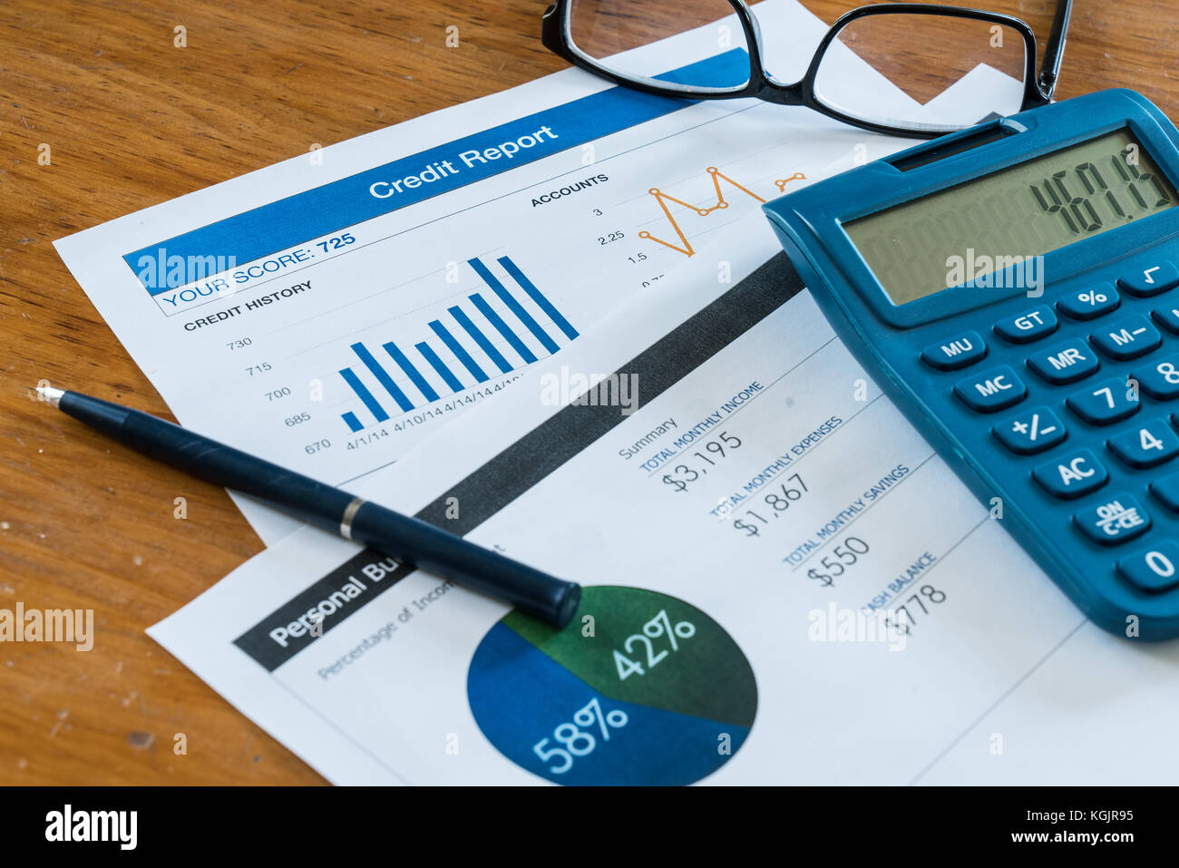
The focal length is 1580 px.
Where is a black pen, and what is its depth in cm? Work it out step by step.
Pixel: (328, 509)
Opposite edges: (35, 391), (573, 608)
Apparent span = sqrt((573 - 35)**2 + (608 - 391)**2) = 580 px
Real span ~ 13.2 cm
Depth = focal length * real span / apparent span = 1580 * 13.2 / 580 = 36.0 cm
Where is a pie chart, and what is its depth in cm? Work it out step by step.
Pixel: (613, 691)
Opposite edges: (467, 689), (755, 694)
Apparent span = sqrt((755 - 467)**2 + (694 - 689)**2) = 288 px
Real span ~ 6.2 cm
Depth = focal length * real span / apparent span = 1580 * 6.2 / 288 = 34.0 cm
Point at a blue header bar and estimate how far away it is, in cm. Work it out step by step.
Pixel: (411, 177)
Opposite edges: (137, 276), (745, 63)
Apparent span = sqrt((745 - 137)**2 + (276 - 63)**2) = 644 px
Real span ~ 18.2 cm
Depth = focal length * real span / apparent span = 1580 * 18.2 / 644 = 44.7 cm
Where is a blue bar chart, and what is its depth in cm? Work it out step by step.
Pixel: (458, 348)
Opposite edges: (342, 414), (550, 301)
Apparent span = sqrt((550 - 342)**2 + (414 - 301)**2) = 237 px
Real span ~ 6.0 cm
Depth = focal length * real span / apparent span = 1580 * 6.0 / 237 = 40.0 cm
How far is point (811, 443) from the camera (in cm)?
38.4
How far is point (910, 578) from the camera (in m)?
0.36
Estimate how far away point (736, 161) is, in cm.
45.5
